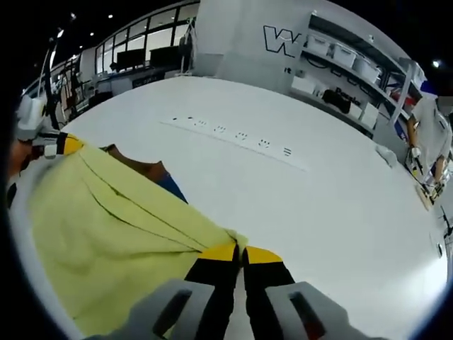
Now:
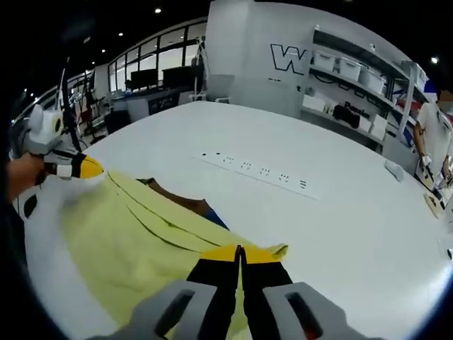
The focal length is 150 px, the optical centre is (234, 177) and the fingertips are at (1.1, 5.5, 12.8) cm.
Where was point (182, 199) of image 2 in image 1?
[139, 164]
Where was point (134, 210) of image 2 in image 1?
[88, 180]
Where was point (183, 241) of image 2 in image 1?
[127, 212]
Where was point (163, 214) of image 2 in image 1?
[113, 181]
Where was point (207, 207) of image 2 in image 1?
[162, 171]
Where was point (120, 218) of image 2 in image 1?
[74, 190]
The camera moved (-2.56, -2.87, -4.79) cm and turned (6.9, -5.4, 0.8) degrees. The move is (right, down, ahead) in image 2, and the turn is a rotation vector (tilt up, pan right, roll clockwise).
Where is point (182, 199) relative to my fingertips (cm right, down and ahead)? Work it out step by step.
In image 1: (139, 164)
Lens distortion: too large to triangulate
Depth by eye ≈ 21.9 cm
Right of the camera ≈ -8.0 cm
Down from the camera ≈ 3.4 cm
From the fingertips = (right, down, depth) - fingertips = (-8.0, 3.4, 21.9) - (1.1, 5.5, 12.8) = (-9.1, -2.1, 9.1) cm
Between the fingers? no
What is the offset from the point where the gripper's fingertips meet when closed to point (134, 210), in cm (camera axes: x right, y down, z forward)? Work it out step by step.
In image 1: (88, 180)
Lens distortion: too large to triangulate
Depth by eye ≈ 19.1 cm
Right of the camera ≈ -15.6 cm
Down from the camera ≈ 5.0 cm
From the fingertips = (right, down, depth) - fingertips = (-15.6, 5.0, 19.1) - (1.1, 5.5, 12.8) = (-16.7, -0.5, 6.3) cm
Between the fingers? no
